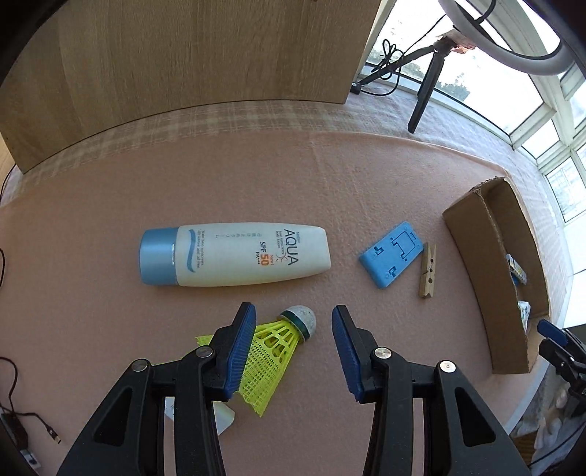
If I tell you to grab whichever is farther left in the image, which do you take, the bottle at 212,253 or the wooden clothespin at 428,261? Answer: The bottle.
Suppose a light puff of air blows the bottle at 212,253 slightly toward the camera's left. Do the bottle at 212,253 and the wooden clothespin at 428,261 end up closer together or further apart? Answer: Further apart.
